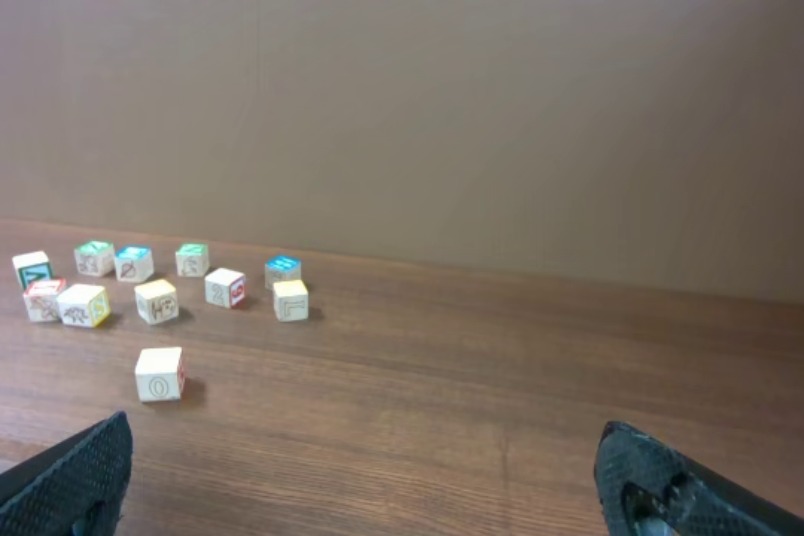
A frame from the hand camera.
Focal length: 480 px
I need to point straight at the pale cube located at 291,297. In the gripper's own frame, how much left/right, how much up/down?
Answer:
left: 7.6 cm and down: 15.6 cm
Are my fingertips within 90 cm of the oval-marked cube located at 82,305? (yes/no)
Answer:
yes
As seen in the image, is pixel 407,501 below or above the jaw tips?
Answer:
below
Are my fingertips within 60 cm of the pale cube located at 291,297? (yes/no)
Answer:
yes
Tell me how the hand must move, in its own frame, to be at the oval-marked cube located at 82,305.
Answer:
left: 26.4 cm, down: 14.7 cm and forward: 31.7 cm
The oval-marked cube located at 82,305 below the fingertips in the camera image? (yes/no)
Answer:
no
